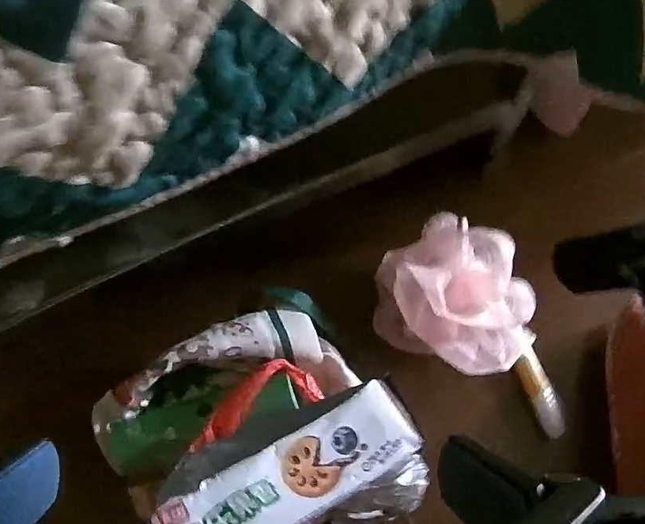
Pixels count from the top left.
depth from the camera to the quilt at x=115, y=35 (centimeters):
20.3
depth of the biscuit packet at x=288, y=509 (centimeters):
33.5
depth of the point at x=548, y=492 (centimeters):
9.4
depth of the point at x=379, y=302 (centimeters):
51.3
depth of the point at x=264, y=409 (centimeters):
38.4
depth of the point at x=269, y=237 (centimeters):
53.5
